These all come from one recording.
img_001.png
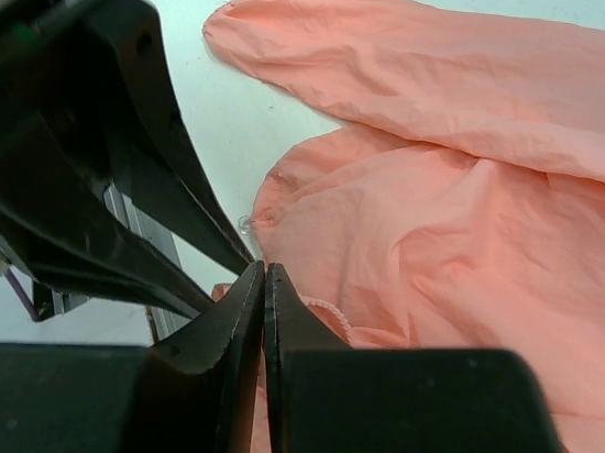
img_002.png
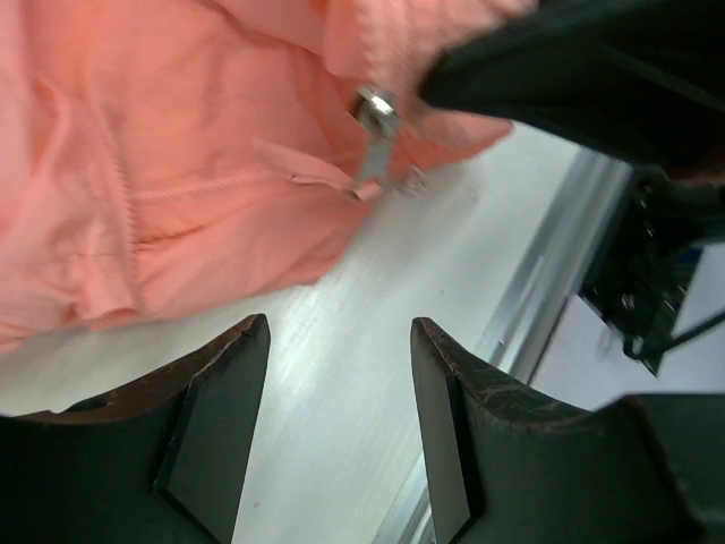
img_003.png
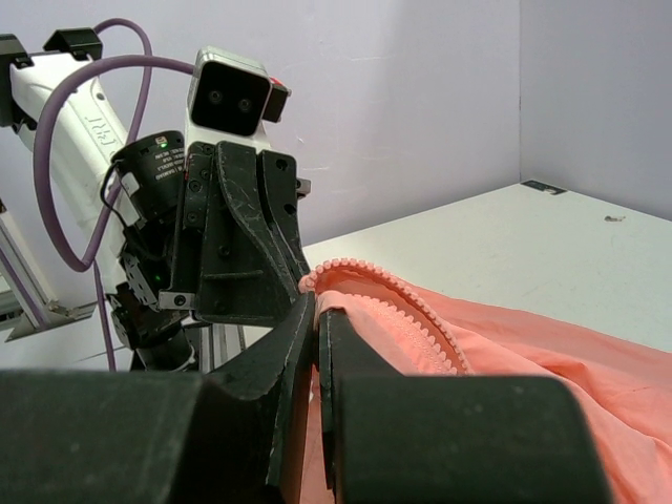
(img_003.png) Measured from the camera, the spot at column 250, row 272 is 20.1 centimetres away.
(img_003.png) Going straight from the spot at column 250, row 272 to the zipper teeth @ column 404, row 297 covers 8.0 centimetres.
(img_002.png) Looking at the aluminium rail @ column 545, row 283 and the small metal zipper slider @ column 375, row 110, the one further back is the aluminium rail.
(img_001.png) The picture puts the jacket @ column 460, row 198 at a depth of 25.9 centimetres.
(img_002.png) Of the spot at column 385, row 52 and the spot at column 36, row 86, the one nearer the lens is the spot at column 385, row 52.
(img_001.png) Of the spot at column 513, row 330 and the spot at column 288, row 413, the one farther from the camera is the spot at column 513, row 330.
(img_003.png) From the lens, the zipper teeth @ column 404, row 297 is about 16.2 centimetres away.
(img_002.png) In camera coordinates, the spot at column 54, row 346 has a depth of 18.8 centimetres.
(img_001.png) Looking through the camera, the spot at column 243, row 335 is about 8.3 centimetres away.
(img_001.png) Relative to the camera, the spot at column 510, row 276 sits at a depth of 25.7 centimetres.
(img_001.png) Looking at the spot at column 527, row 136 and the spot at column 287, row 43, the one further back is the spot at column 287, row 43.
